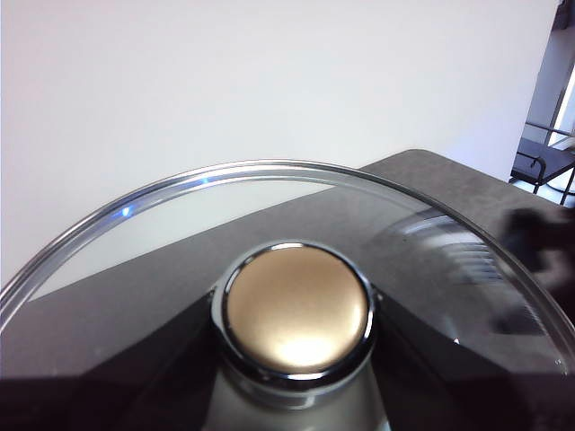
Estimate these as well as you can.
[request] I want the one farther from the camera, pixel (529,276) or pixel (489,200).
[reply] pixel (489,200)
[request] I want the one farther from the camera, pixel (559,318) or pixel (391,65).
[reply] pixel (391,65)
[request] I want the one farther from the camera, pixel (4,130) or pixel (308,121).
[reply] pixel (308,121)
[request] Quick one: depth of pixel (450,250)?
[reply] ~187 millimetres
